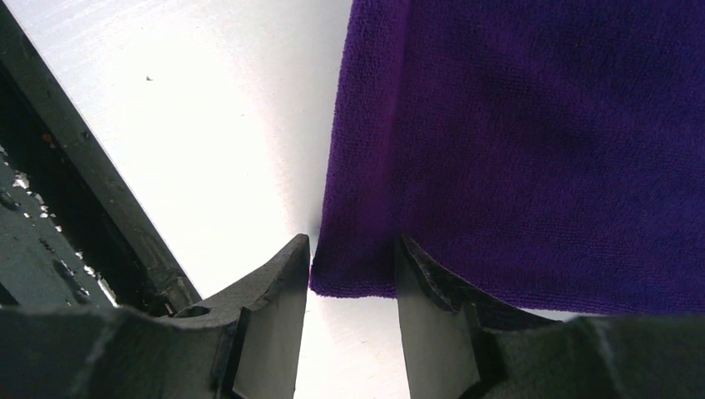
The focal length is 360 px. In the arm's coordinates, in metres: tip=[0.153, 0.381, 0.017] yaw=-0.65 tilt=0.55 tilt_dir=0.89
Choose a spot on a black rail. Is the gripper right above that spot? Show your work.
Black rail: at (91, 200)
Going straight down, the gripper lands at: (351, 240)
Error right in the image ≈ -0.111 m
Error up in the image ≈ 0.015 m
Image right, in the arm's axes = (cos(yaw), sin(yaw)) = (cos(-0.65), sin(-0.65)) = (0.796, -0.605)
Image up, in the arm's axes = (-sin(yaw), cos(yaw)) = (0.605, 0.796)
Move = error right × image right + error up × image up = -0.111 × (0.796, -0.605) + 0.015 × (0.605, 0.796) = (-0.079, 0.079) m
Goal = tip + move = (0.153, 0.381) + (-0.079, 0.079) = (0.074, 0.460) m
Distance to move = √((-0.079)² + 0.079²) = 0.112 m
Lined up (within 0.02 m)? 0.112 ≥ 0.02, so no
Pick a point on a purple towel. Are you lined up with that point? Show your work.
Purple towel: at (540, 150)
Going straight down, the gripper lands at: (351, 240)
Error right in the image ≈ 0.076 m
Error up in the image ≈ 0.037 m
Image right, in the arm's axes = (cos(yaw), sin(yaw)) = (cos(-0.65), sin(-0.65)) = (0.796, -0.605)
Image up, in the arm's axes = (-sin(yaw), cos(yaw)) = (0.605, 0.796)
Move = error right × image right + error up × image up = 0.076 × (0.796, -0.605) + 0.037 × (0.605, 0.796) = (0.083, -0.017) m
Goal = tip + move = (0.153, 0.381) + (0.083, -0.017) = (0.236, 0.364) m
Distance to move = √(0.083² + (-0.017)²) = 0.085 m
Lined up (within 0.02 m)? 0.085 ≥ 0.02, so no
